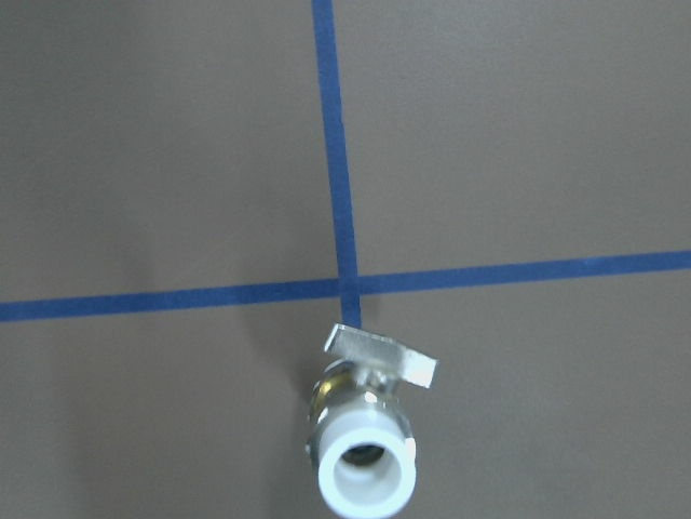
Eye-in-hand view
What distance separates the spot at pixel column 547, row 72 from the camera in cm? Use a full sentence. Seen from the camera, the spot at pixel column 547, row 72 lies at a depth of 25.4 centimetres.
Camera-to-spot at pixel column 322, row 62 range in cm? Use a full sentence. Relative to the camera, the spot at pixel column 322, row 62 sits at a depth of 25.0 centimetres.
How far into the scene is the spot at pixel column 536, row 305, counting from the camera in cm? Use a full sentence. In this image, the depth of the spot at pixel column 536, row 305 is roughly 26.3 centimetres.
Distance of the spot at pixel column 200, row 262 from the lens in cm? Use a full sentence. The camera is separated from the spot at pixel column 200, row 262 by 25.6 centimetres.
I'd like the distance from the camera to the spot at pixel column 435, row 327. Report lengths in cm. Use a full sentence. The spot at pixel column 435, row 327 has a depth from the camera of 26.3 centimetres.
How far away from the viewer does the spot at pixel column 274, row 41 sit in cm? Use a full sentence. From where the picture was taken, the spot at pixel column 274, row 41 is about 24.8 centimetres away.
